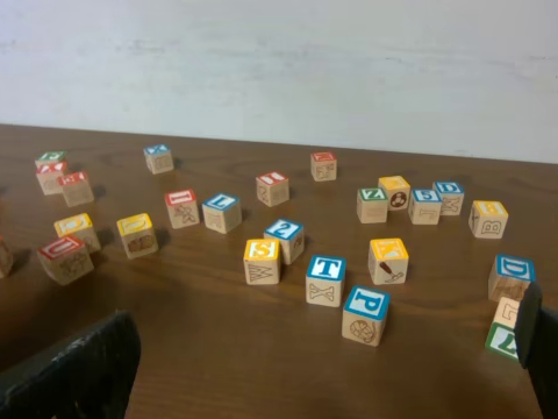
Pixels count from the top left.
Does a 5.8 centimeters opening suffice to grasp the paler cube near (x=324, y=274) across its width?
Answer: Yep.
Estimate the camera's range to the paler cube near (x=324, y=274). Answer in centimeters. Roughly is fine.
Answer: 31 centimeters.
What's the camera depth reading for the yellow block near (x=390, y=250), in centimeters? Roughly is fine.
Answer: 35 centimeters.
